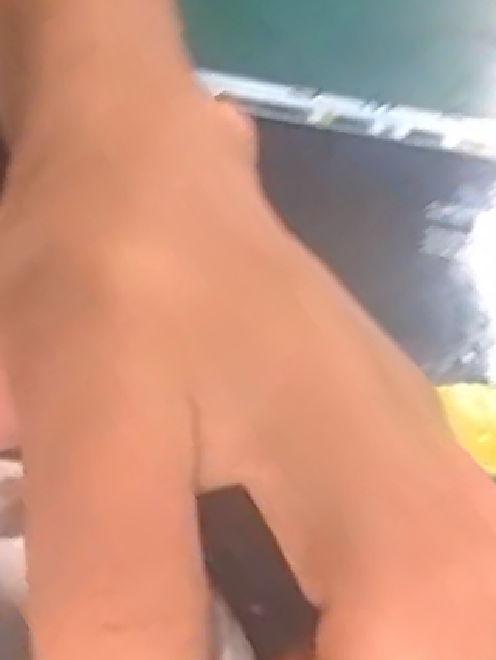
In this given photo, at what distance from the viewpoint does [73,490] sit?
12.2 centimetres

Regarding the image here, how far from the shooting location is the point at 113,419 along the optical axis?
12.5 cm

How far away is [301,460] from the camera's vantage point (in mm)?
119

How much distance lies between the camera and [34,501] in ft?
0.42

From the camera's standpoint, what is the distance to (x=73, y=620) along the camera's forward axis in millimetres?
116

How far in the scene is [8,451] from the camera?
16.4 centimetres

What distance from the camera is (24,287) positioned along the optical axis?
5.46 inches

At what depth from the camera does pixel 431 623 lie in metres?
0.11

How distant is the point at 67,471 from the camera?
0.408 feet
